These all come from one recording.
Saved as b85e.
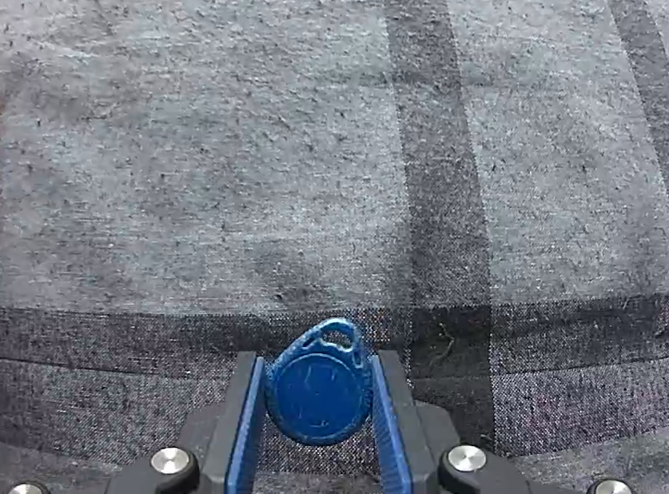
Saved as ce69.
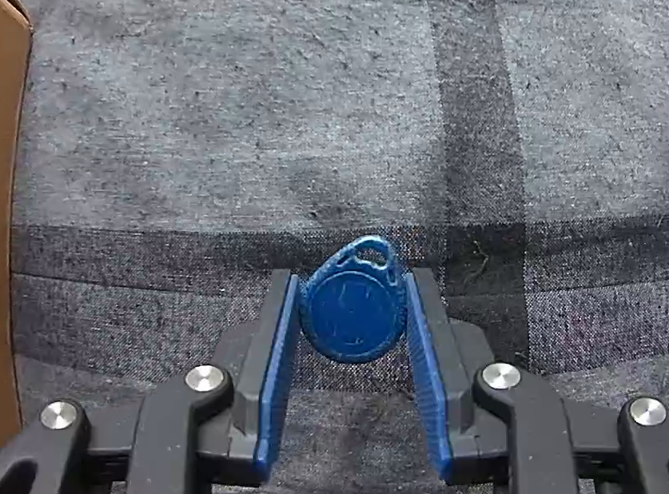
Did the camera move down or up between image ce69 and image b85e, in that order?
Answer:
Up
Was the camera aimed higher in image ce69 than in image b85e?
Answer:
No
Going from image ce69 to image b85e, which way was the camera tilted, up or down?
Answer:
Up
